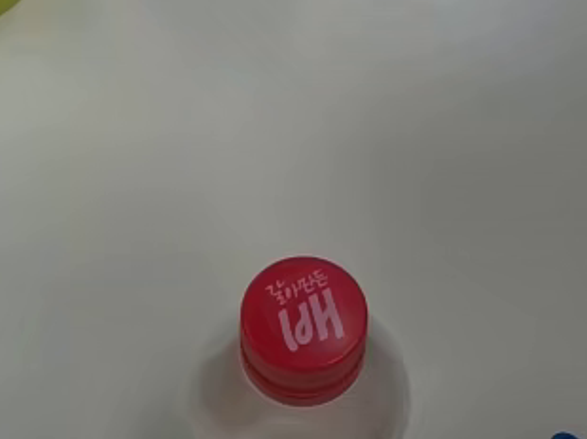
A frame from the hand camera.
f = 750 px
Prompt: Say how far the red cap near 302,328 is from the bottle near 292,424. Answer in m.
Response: 0.036m or so.

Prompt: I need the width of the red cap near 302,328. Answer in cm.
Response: Roughly 2.9cm.

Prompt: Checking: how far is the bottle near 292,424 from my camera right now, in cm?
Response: That's 19.3cm.

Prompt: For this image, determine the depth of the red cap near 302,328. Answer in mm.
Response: Close to 170mm.

